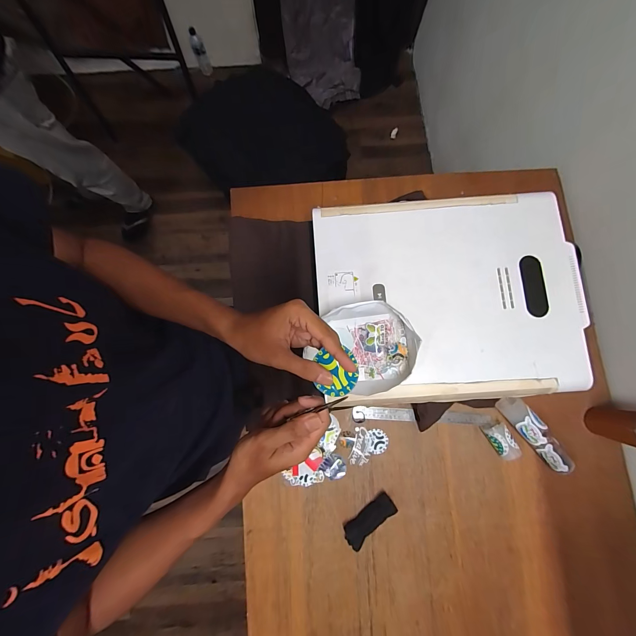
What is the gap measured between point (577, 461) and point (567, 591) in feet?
0.901

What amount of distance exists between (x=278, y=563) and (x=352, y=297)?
620 millimetres

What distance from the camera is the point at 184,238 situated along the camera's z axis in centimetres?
162.3

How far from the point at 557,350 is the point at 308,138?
1.326 meters

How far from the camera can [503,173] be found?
0.818 meters

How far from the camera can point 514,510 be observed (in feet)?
2.215

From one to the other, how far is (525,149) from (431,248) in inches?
56.34

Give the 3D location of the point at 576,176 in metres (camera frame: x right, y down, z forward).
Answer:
(1.297, -0.708, 1.487)

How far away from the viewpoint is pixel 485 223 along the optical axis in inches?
23.58

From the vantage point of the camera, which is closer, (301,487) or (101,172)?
(301,487)

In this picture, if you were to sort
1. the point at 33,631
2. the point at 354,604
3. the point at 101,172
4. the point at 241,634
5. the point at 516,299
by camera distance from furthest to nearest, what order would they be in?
the point at 241,634 > the point at 101,172 > the point at 354,604 > the point at 516,299 > the point at 33,631

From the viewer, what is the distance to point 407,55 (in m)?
1.879

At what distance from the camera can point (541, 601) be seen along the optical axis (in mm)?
658

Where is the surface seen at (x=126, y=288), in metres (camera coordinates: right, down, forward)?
(-0.232, -0.035, 0.360)

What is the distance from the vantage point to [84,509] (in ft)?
0.802

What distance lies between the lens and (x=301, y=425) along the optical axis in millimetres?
315

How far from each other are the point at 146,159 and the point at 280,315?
1.909 m

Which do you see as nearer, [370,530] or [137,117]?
[370,530]

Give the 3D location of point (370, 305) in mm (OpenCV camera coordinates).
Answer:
(95, -22, 533)

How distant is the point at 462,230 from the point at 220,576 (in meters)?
1.744

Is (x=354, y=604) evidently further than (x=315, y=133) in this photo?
No

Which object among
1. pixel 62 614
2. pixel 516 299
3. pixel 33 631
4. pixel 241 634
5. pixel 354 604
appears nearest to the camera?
pixel 33 631

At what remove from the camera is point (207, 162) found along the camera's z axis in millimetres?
1572
